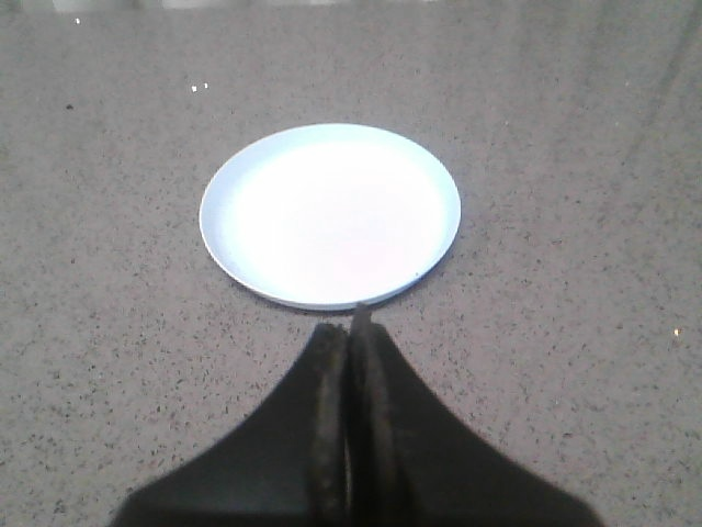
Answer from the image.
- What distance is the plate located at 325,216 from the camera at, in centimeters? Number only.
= 40
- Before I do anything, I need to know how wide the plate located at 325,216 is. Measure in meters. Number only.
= 0.18
